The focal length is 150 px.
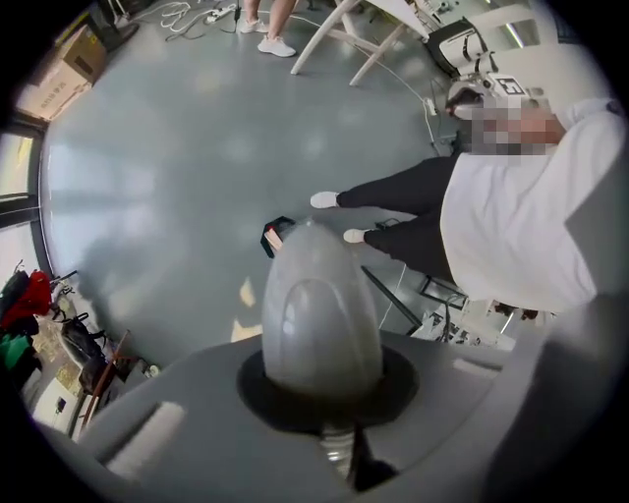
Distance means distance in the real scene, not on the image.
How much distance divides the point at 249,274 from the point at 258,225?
338mm

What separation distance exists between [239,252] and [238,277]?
0.17 meters

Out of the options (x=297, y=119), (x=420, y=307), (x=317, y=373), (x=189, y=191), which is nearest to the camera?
(x=317, y=373)

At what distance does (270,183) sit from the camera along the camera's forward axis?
84.8 cm

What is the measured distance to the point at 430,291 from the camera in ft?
8.44

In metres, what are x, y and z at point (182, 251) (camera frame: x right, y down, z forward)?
(-0.848, 0.009, 0.743)

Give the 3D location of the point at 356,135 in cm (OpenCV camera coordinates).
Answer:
(29.5, -88.4, 94.7)

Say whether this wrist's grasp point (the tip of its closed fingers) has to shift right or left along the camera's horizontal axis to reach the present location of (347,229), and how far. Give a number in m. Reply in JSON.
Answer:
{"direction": "right", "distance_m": 0.224}

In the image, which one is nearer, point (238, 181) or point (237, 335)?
point (238, 181)

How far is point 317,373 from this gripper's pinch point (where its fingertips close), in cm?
5.0

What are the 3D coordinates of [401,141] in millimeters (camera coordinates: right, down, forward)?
(793, -1029, 1108)

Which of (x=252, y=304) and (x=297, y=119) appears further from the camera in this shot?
(x=252, y=304)

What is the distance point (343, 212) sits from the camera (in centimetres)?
108.5

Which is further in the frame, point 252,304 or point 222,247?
point 252,304

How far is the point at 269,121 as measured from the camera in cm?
73.1

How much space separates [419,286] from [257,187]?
9.113ft

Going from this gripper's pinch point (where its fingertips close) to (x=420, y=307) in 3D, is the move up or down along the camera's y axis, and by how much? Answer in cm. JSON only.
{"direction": "down", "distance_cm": 108.3}

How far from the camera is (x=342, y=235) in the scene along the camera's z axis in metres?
1.13

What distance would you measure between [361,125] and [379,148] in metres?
0.25

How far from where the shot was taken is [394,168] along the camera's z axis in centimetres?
115.3

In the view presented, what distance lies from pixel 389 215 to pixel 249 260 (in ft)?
4.01

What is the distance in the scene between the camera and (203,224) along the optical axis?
761 mm

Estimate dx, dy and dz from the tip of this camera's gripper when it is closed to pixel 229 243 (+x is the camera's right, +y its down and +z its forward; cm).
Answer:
(-55.7, -10.0, 73.8)

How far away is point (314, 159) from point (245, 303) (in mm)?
1115

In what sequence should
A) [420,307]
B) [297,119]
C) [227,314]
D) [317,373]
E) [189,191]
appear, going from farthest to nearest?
[420,307]
[227,314]
[297,119]
[189,191]
[317,373]

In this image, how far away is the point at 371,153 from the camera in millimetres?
1035

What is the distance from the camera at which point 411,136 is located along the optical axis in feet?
3.71
